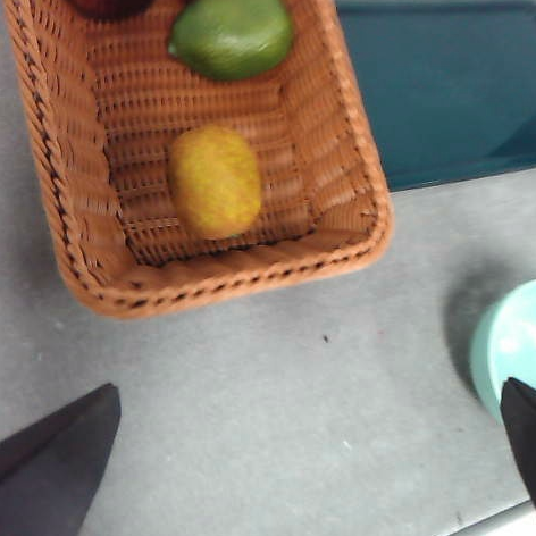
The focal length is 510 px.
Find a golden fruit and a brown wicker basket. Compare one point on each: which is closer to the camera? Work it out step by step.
Golden fruit: pixel (215, 183), depth ≈ 30.5 cm
Brown wicker basket: pixel (78, 225), depth ≈ 27.5 cm
Comparison: 27.5 < 30.5
Closer to the camera: brown wicker basket
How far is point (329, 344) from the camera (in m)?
0.366
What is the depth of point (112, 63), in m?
0.350
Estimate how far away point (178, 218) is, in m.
0.329
